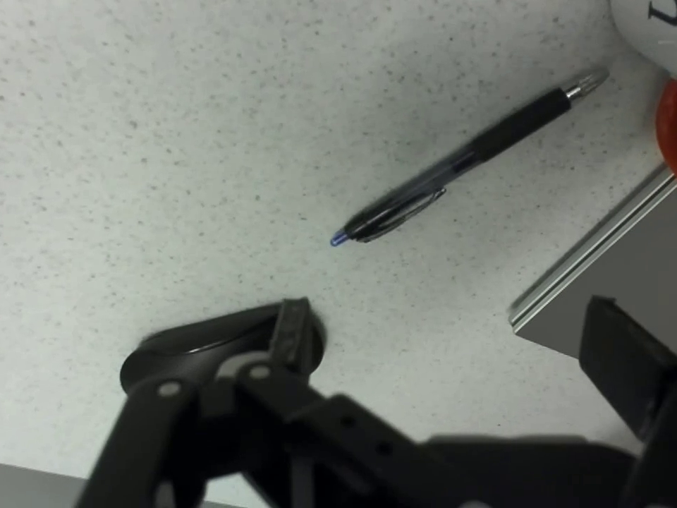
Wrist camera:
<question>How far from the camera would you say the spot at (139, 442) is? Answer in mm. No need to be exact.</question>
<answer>The distance from the camera to the spot at (139, 442) is 93 millimeters.</answer>
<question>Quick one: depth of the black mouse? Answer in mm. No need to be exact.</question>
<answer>The camera sees the black mouse at a depth of 278 millimeters.</answer>
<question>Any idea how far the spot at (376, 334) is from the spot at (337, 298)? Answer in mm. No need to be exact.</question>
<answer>The actual distance between the spot at (376, 334) and the spot at (337, 298) is close to 41 millimeters.</answer>
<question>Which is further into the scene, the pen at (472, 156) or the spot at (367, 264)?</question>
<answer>Of the pen at (472, 156) and the spot at (367, 264), the more remote from the camera is the spot at (367, 264).</answer>
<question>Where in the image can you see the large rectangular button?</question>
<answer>I don't see the large rectangular button anywhere in the frame.</answer>
